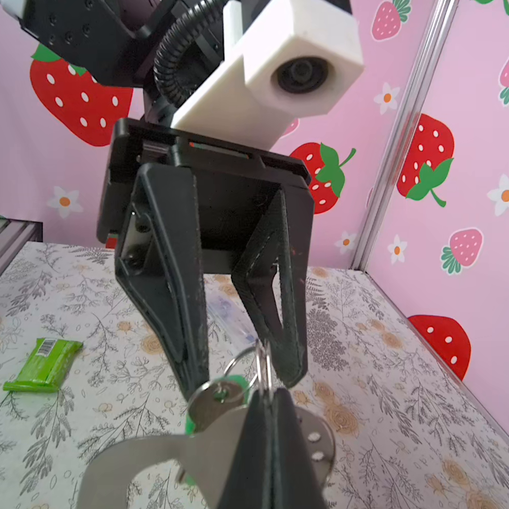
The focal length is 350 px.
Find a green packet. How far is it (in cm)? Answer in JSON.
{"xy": [47, 366], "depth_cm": 39.6}
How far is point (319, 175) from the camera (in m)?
0.807
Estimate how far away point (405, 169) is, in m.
0.802
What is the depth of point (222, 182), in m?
0.156
